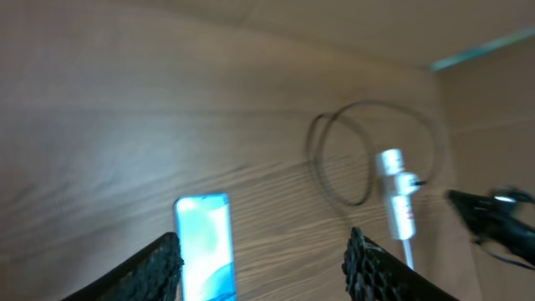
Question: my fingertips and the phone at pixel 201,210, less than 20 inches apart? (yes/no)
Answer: yes

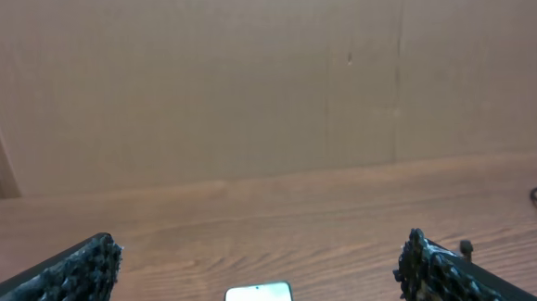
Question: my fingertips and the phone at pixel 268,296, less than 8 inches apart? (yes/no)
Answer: no

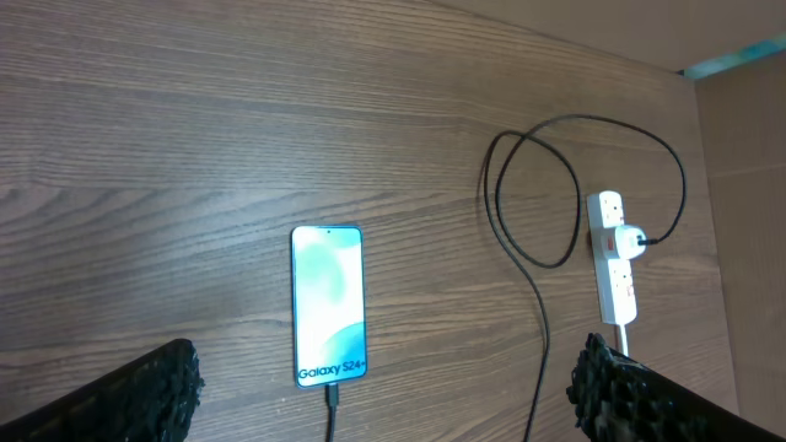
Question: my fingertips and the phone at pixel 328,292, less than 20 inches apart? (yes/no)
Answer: yes

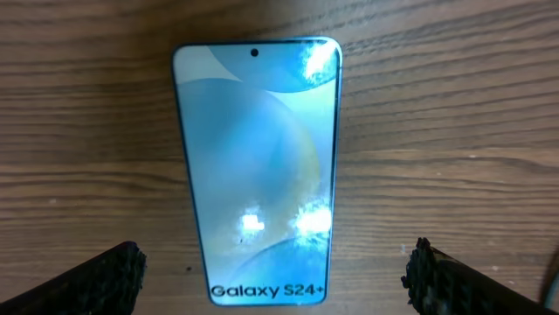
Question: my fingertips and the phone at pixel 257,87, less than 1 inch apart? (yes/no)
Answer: no

